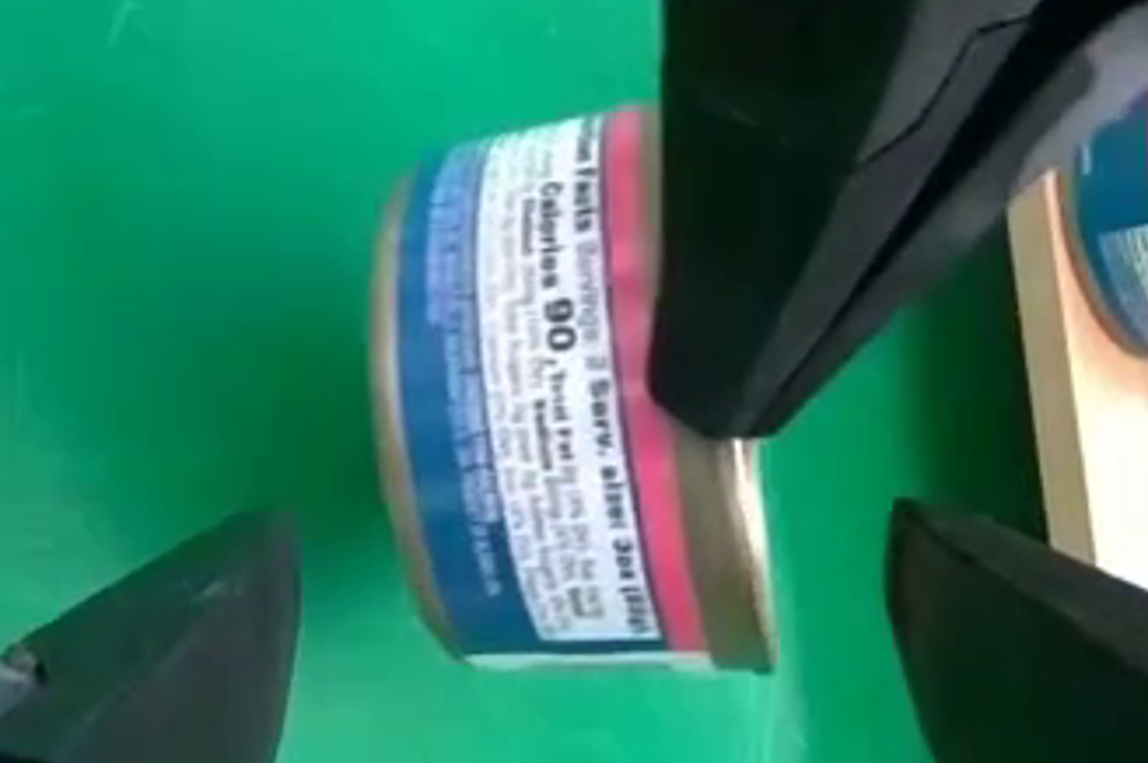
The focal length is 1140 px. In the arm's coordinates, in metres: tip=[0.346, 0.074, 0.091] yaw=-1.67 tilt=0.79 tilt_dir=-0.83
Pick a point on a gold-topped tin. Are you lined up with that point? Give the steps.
Gold-topped tin: pixel (554, 393)
Spot straight below the gripper: (426, 557)
Error right in the image ~ 0.007 m
Error up in the image ~ 0.019 m
Image right, in the arm's axes = (cos(yaw), sin(yaw)) = (cos(-1.67), sin(-1.67)) = (-0.099, -0.995)
Image up, in the arm's axes = (-sin(yaw), cos(yaw)) = (0.995, -0.099)
Move = error right * image right + error up * image up = 0.007 * (-0.099, -0.995) + 0.019 * (0.995, -0.099) = (0.018, -0.009) m
Target = tip + move = (0.346, 0.074) + (0.018, -0.009) = (0.364, 0.065) m
Length of the move = sqrt(0.018**2 + (-0.009)**2) = 0.02012 m
Lined up (within 0.02 m)? 0.02012 >= 0.02, so no
